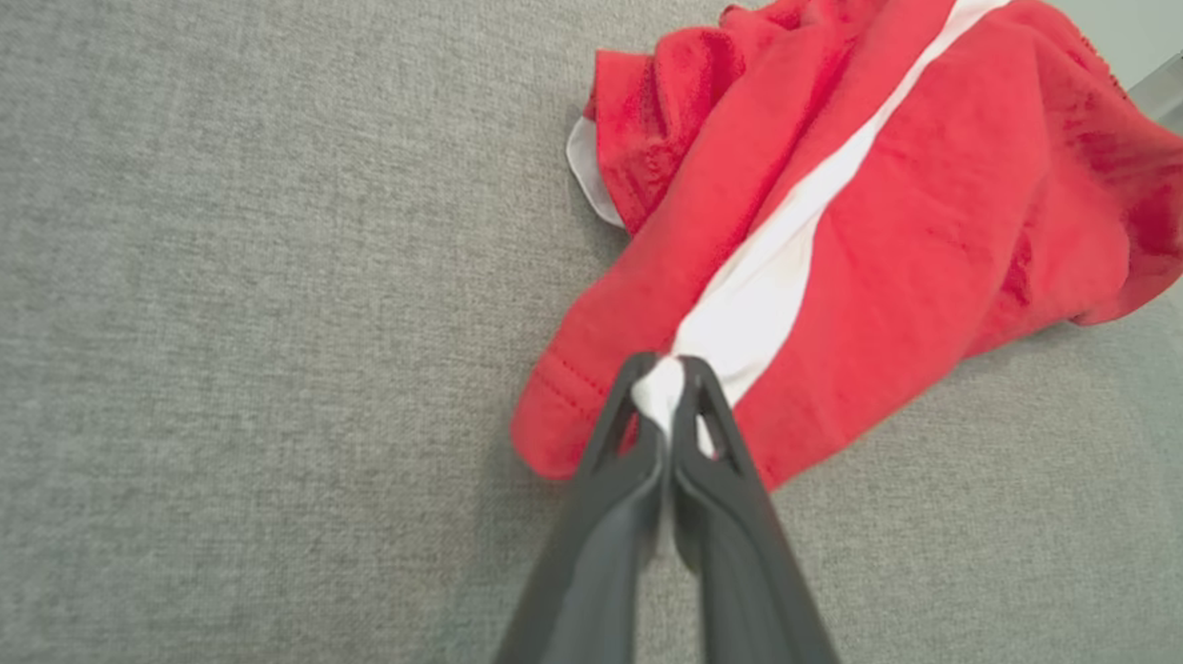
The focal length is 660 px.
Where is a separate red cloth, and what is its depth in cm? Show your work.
Position in the image: (1004, 227)
Opposite edges: (719, 23), (905, 403)
Size in the image = √((905 − 719)² + (403 − 23)²) = 423 px
Real size ≈ 10.2 cm
Depth = focal length × real size ÷ size in the image = 660 × 10.2 ÷ 423 = 15.9 cm
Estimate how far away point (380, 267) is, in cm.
13.3
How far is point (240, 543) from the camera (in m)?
0.106
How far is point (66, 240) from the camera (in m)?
0.107
